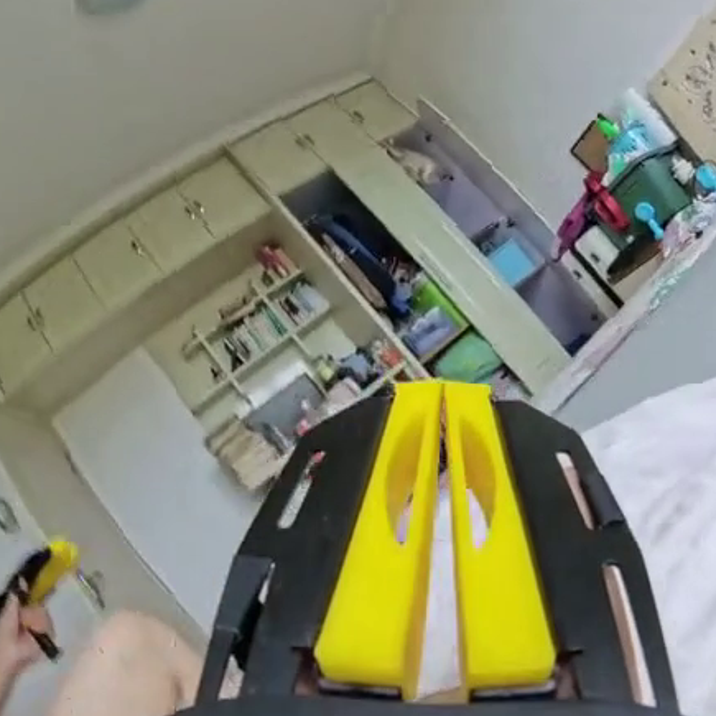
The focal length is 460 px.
distance to the surface at (583, 167) minus distance to the surface at (637, 65) = 3 feet
depth at the surface at (116, 552) = 10 feet
depth to the surface at (157, 318) = 12 feet
depth reading for the surface at (241, 455) = 10 feet
distance camera to the surface at (221, 326) = 13 feet
